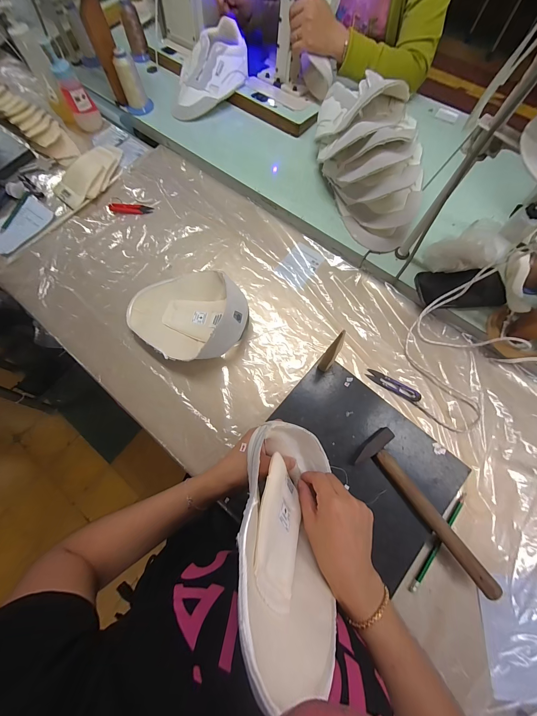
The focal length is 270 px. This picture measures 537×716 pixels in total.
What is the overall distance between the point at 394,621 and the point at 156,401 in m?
0.453

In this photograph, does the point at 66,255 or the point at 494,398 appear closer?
the point at 494,398

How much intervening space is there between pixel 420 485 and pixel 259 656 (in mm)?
342

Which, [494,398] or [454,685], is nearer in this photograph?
[454,685]

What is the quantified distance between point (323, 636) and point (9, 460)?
1511mm

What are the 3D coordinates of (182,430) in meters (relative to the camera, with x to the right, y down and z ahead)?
(-0.156, 0.132, 0.490)

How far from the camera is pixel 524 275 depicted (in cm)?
47.5

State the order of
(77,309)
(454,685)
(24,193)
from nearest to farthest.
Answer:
(454,685) → (77,309) → (24,193)

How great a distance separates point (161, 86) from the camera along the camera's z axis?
736mm

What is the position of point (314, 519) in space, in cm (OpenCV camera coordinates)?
(5.4, 18.8, 31.5)

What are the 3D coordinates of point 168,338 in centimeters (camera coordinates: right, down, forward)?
(-19.7, -3.8, 53.4)

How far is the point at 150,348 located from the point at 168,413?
12.8 cm

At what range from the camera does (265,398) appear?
0.501 m

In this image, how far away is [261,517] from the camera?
271mm

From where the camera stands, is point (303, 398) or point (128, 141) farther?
point (128, 141)

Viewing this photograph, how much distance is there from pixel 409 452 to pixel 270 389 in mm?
257

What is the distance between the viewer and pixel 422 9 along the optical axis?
625 mm

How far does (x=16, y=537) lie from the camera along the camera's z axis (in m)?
1.112

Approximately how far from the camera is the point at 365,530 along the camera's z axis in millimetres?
307

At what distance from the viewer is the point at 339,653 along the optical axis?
0.239 metres

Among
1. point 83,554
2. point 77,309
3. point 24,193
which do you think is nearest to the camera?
point 83,554

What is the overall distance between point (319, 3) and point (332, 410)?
84.1cm

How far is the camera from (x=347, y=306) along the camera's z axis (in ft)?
1.826
